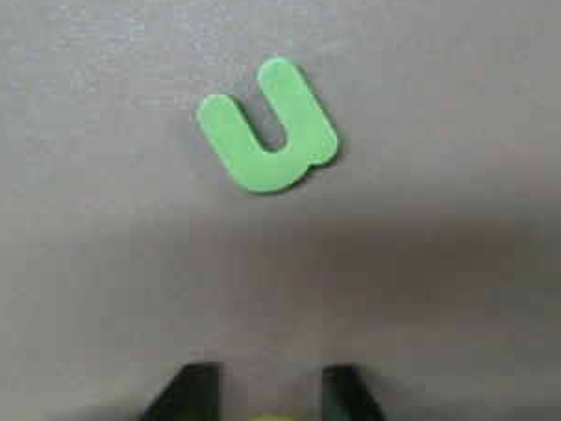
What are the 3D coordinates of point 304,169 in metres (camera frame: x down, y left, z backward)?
(-0.009, -0.005, -0.147)

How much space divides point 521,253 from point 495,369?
26 mm

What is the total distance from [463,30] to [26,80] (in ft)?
0.31

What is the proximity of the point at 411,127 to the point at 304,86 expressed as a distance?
0.082 ft

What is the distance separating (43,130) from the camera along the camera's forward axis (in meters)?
0.16

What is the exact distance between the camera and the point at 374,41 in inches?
5.89

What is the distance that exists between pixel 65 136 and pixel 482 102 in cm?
9.0

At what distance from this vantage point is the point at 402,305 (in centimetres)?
15.6

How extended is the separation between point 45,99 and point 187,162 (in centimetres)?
3.4

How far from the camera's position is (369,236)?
0.508ft

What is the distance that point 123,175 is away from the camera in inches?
6.17

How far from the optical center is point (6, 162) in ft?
0.52

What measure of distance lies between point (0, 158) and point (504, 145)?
0.11 m

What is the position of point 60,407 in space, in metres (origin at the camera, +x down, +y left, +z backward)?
(0.042, 0.048, -0.164)

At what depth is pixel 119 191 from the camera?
0.16m

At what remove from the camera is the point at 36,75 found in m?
0.15

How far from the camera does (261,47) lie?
0.497ft

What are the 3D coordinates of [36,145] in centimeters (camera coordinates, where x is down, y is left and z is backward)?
(-1.4, 5.3, -15.7)
